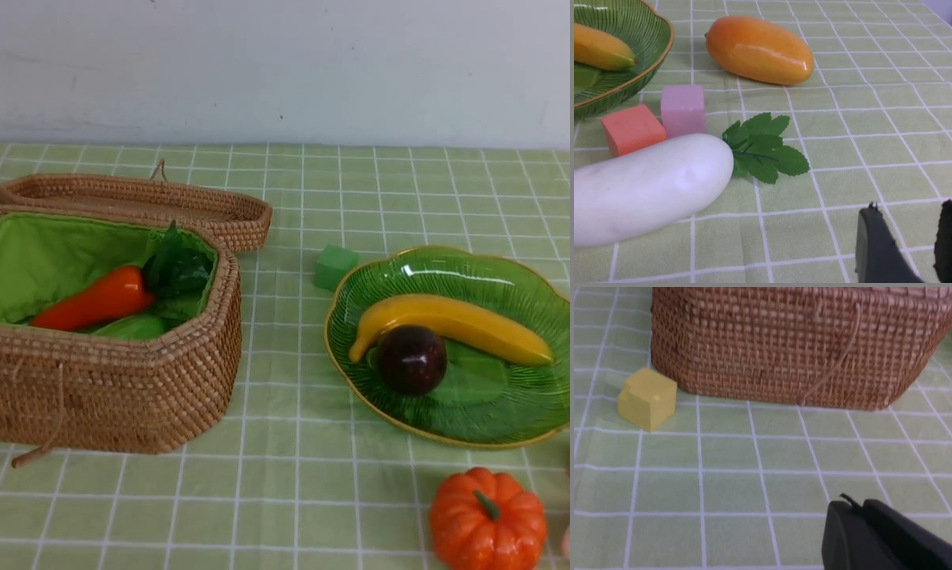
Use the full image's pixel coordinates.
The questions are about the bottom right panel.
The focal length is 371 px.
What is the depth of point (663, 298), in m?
0.311
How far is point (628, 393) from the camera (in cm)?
29.2
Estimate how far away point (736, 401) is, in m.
0.351
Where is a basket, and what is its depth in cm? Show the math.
Pixel: (795, 342)
Endpoints: (650, 345), (937, 345)
Span in the image = 937 - 650 = 287 px
Physical span ≈ 25.7 cm
Depth = focal length × physical span / span in the image = 371 × 25.7 / 287 = 33.2 cm
